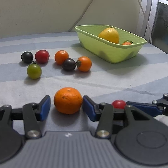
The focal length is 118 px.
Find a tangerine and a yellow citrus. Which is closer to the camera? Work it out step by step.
Tangerine: pixel (68, 100), depth ≈ 13.0 cm
Yellow citrus: pixel (109, 35), depth ≈ 27.2 cm
Compare the depths: 13.0 < 27.2
Closer: tangerine
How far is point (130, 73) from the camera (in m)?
0.23
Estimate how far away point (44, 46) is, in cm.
32.0
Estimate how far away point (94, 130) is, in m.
0.13
